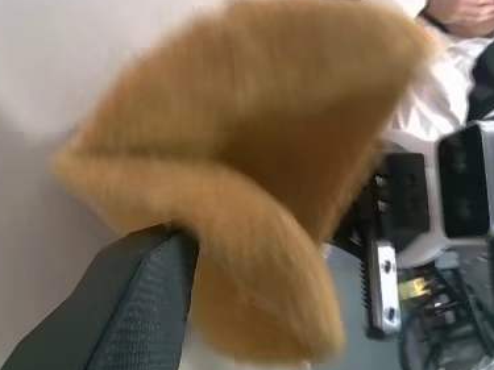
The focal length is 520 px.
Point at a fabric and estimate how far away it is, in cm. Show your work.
Location: (237, 136)
Endpoints: (92, 116), (354, 196)
Apparent size = √((354 − 92)² + (196 − 116)²) = 274 px
Real size ≈ 6.6 cm
Depth = focal length × real size ÷ apparent size = 520 × 6.6 ÷ 274 = 12.5 cm
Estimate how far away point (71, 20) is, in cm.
16.2
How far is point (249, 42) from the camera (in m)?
0.109
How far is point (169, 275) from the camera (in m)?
0.083
